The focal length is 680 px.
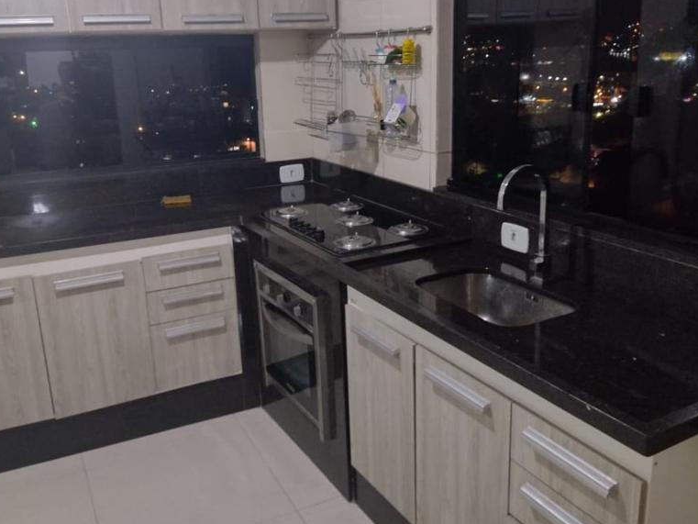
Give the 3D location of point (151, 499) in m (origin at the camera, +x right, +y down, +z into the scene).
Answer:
(-0.72, 0.86, 2.53)

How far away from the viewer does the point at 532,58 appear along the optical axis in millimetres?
2225

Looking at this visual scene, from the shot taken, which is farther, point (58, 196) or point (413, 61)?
point (58, 196)

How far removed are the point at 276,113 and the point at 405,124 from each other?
3.27ft

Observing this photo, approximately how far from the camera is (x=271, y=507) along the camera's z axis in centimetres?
247

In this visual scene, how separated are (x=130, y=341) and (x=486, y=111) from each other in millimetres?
1642

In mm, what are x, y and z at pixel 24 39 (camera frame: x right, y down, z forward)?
(-1373, -939, 2870)

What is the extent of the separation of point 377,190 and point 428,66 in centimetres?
63

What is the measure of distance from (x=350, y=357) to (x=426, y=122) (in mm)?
937

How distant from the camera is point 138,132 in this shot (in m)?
3.18

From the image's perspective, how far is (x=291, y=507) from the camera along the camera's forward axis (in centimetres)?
246

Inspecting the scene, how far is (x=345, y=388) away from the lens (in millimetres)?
2283

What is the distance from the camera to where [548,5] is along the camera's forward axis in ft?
6.88

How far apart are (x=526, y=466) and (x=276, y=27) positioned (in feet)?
7.18

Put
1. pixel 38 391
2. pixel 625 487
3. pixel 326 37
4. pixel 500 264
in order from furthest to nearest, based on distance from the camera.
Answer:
pixel 326 37 > pixel 38 391 > pixel 500 264 > pixel 625 487

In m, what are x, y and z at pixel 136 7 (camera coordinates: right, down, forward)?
(-0.85, -1.01, 2.70)

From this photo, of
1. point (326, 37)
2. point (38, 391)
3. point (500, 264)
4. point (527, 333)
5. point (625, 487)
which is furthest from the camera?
point (326, 37)

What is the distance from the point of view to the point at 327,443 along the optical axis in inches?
98.6

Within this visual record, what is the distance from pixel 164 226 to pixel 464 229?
3.85 ft

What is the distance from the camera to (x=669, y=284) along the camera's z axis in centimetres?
171

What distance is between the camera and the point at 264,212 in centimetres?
285

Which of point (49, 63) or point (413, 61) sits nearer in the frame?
point (413, 61)
